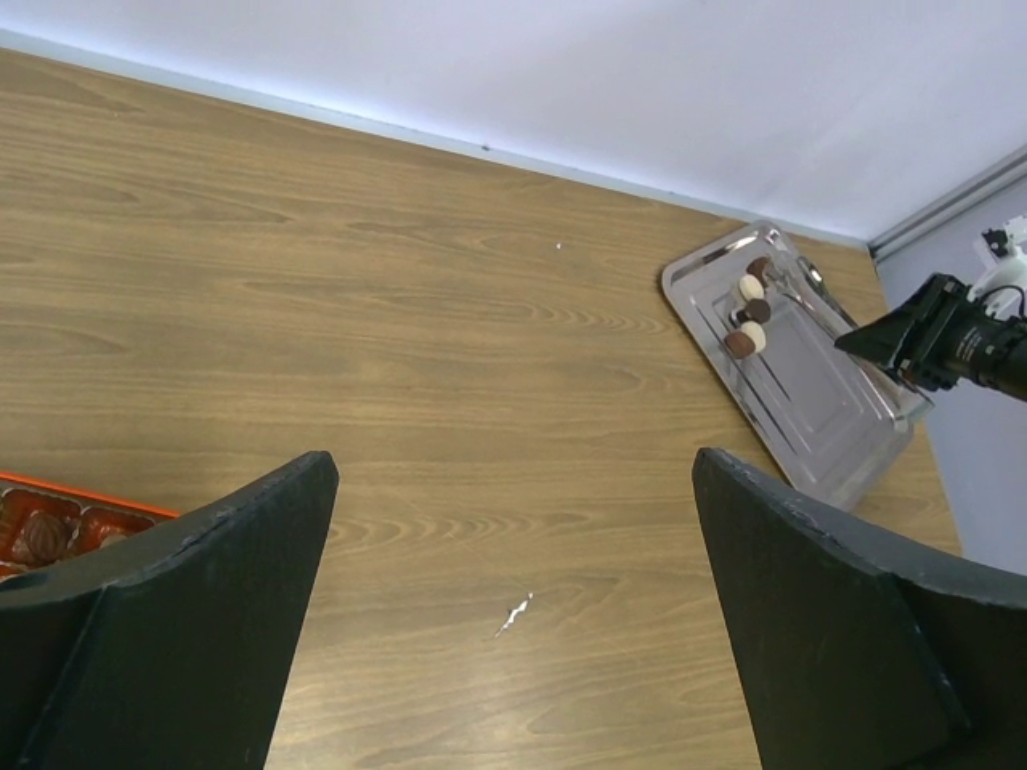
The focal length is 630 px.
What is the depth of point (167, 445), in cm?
46.3
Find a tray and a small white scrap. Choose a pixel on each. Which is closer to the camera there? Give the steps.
Tray: pixel (832, 421), depth: about 77.2 cm
Small white scrap: pixel (522, 605), depth: about 53.1 cm
Compare the depths: 53.1 < 77.2
Answer: small white scrap
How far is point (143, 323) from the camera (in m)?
0.49
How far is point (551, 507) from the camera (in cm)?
57.5
